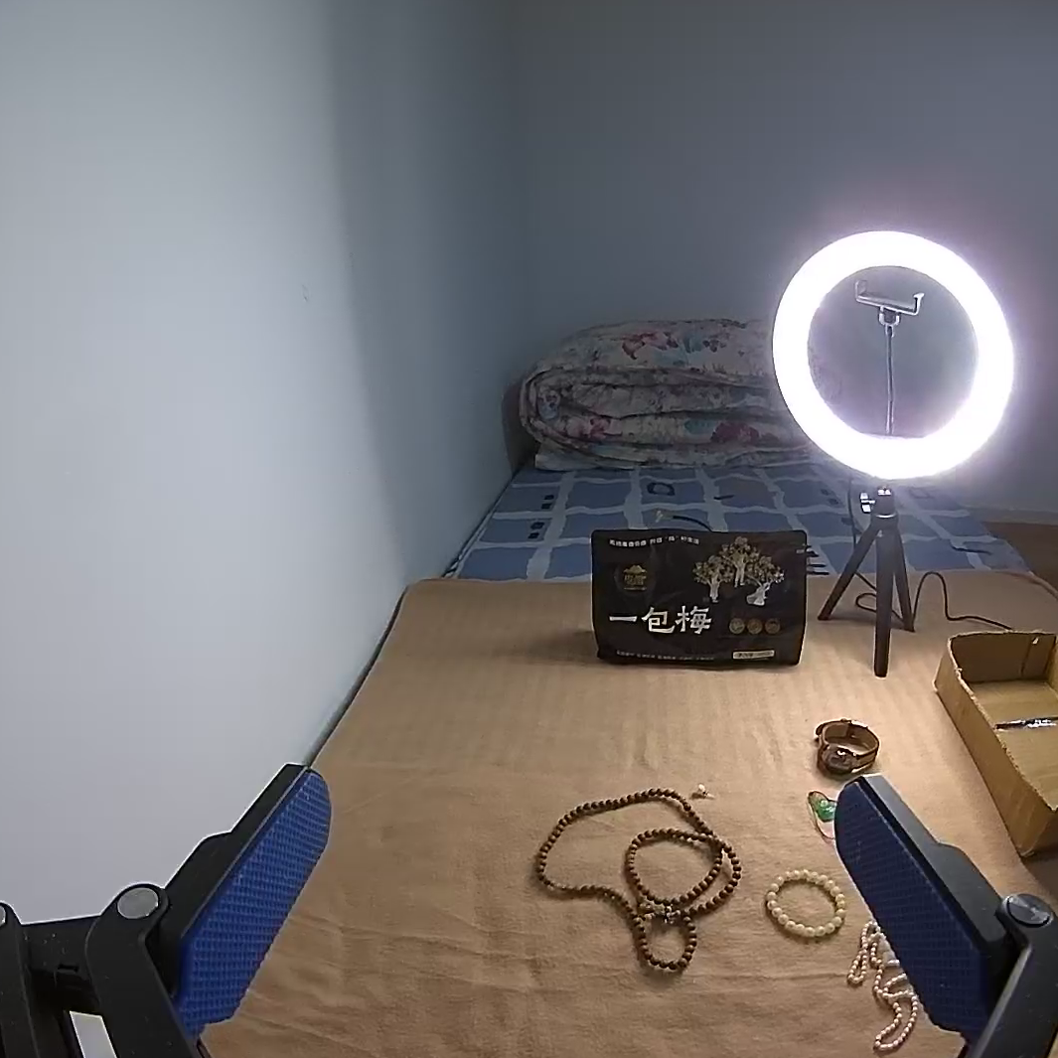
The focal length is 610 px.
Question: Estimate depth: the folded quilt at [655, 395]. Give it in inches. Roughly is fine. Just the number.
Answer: 52

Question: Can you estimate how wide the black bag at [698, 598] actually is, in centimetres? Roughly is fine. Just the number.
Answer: 15

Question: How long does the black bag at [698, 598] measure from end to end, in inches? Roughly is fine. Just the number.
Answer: 9

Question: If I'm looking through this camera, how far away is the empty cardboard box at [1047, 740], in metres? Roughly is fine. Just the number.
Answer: 0.48

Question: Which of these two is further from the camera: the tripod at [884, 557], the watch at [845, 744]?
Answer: tripod

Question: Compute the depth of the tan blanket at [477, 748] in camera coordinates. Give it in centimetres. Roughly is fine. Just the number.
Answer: 57

